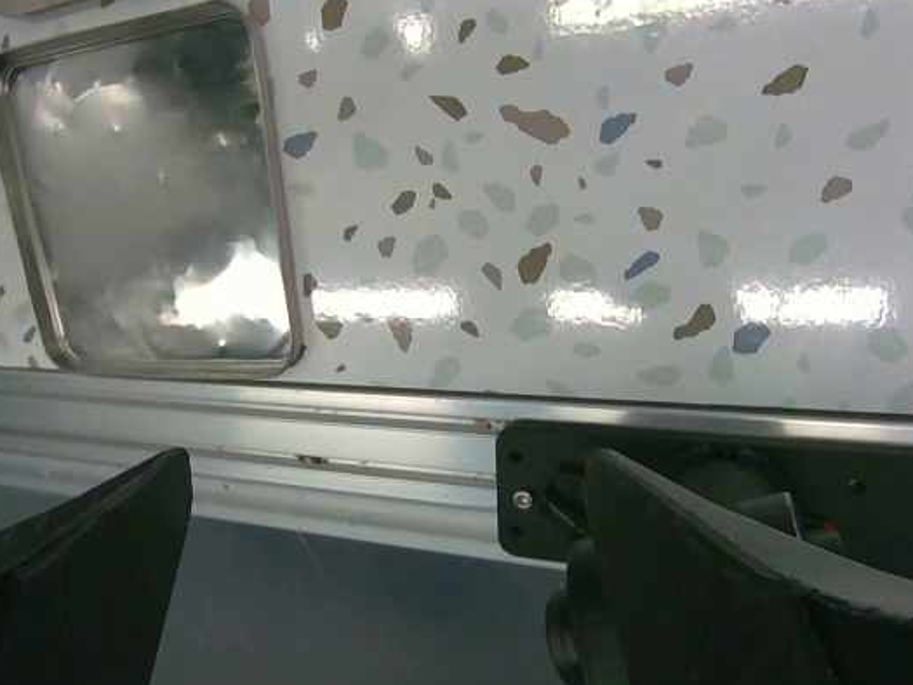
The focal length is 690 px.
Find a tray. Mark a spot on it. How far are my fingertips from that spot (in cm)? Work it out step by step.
Where the fingertips would meet: pixel (386, 466), depth ≈ 14.9 cm
Tray: pixel (133, 131), depth ≈ 36.8 cm
Forward = object depth − fingertip depth = 36.8 − 14.9 = 21.9 cm
Right of the fingertips ≈ -13.9 cm
Down from the fingertips ≈ -15.5 cm
Distance = √(forward² + right² + down²) = √(21.9² + (-13.9)² + (-15.5)²) = 30.2 cm
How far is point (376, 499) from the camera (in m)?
0.38
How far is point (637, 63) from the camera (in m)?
0.27
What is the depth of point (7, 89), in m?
0.39
